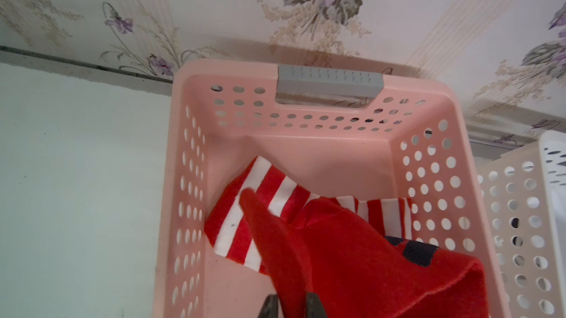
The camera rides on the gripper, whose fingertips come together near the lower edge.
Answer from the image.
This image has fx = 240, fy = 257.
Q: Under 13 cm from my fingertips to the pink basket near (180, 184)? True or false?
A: true
